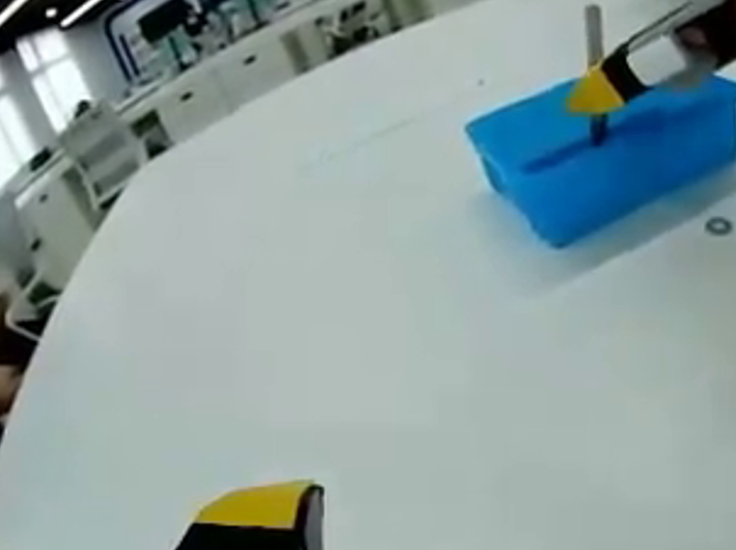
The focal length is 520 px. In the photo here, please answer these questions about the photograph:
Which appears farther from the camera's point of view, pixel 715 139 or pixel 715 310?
pixel 715 139

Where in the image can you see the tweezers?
(590,37)

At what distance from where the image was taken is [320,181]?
1.767ft

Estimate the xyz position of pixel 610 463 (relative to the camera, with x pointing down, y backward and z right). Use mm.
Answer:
(80, -183, 94)

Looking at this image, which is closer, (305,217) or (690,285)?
(690,285)

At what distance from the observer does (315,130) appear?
69.1 centimetres

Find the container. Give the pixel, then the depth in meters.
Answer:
[610, 159], 0.264 meters

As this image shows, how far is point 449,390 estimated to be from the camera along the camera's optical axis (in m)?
0.255

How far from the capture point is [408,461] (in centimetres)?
23.5

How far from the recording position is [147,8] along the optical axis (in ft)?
15.931

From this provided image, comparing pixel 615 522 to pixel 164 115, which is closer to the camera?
pixel 615 522

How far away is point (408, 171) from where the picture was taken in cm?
46.4

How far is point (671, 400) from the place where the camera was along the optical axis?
188 millimetres

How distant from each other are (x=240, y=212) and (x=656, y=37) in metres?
0.469

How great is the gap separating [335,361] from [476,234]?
127 mm

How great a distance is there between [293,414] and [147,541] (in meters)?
0.133

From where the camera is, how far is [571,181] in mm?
267

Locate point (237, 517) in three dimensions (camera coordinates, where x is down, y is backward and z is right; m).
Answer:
(0.050, -0.099, -0.031)

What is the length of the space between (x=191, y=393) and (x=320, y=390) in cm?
12.2
